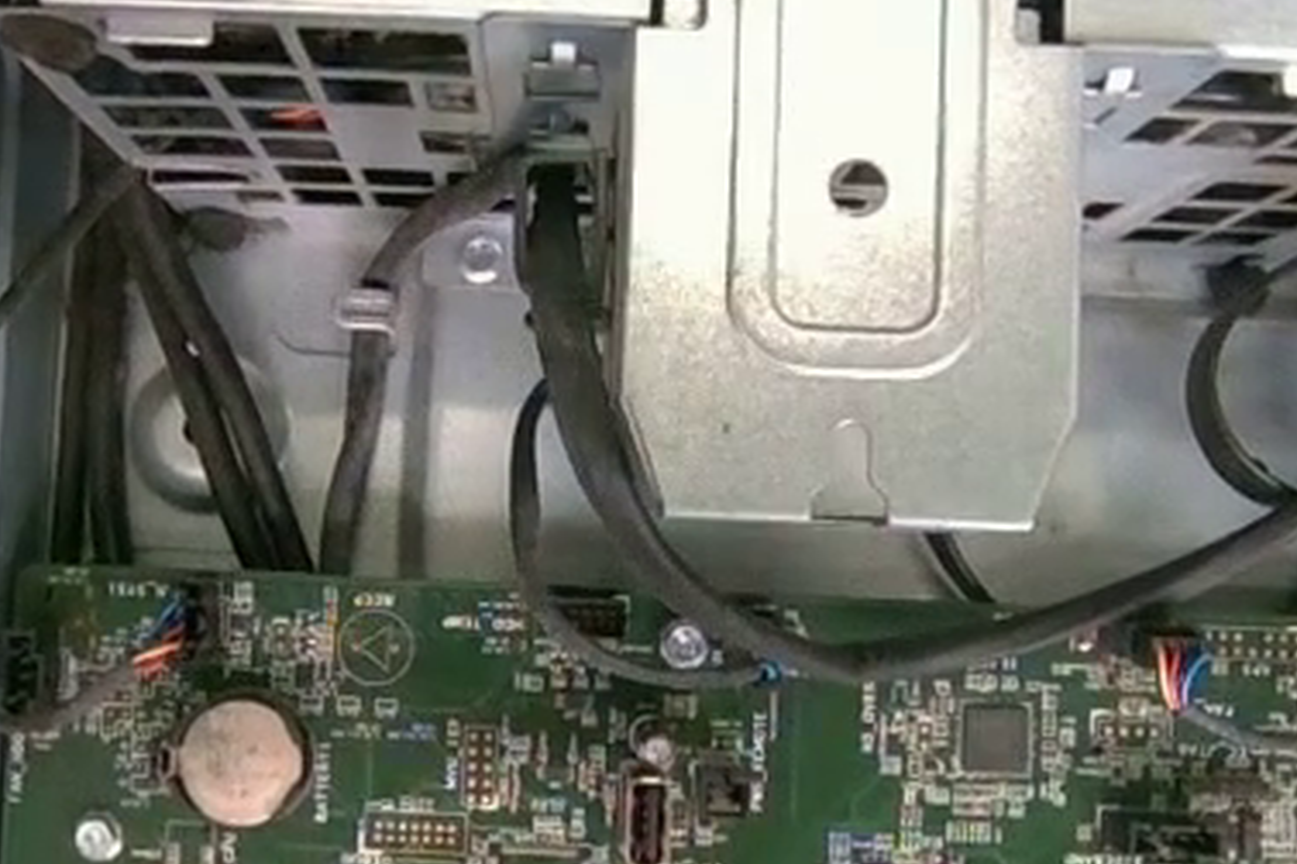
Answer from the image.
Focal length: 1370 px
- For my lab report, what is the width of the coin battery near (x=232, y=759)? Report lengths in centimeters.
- Looks like 2.2 centimeters.
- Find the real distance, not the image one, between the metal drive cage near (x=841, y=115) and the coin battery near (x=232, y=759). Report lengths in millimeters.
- ~136 millimeters
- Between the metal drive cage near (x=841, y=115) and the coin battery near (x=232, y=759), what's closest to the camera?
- That's the metal drive cage.
